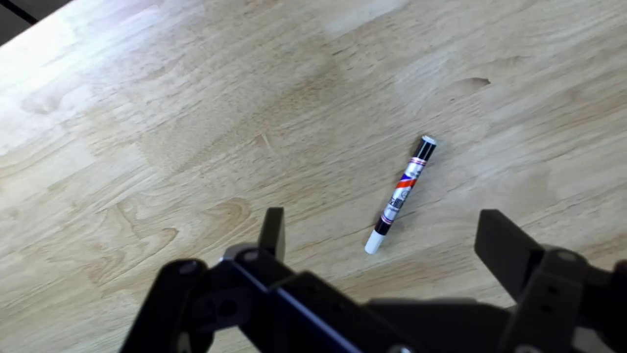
> Quick check: how far is the spot at pixel (x=441, y=67) from the marker at (x=403, y=193), in centimetres?
12.9cm.
> Let me check the distance from the spot at pixel (x=565, y=289) to the spot at pixel (x=591, y=152). I need it in centimetres.
35.2cm.
> distance from camera to the marker at (x=403, y=193), in centimetres?
37.6cm.
> What's the camera's distance to the spot at pixel (x=591, y=152), in centimetres?
36.5cm.
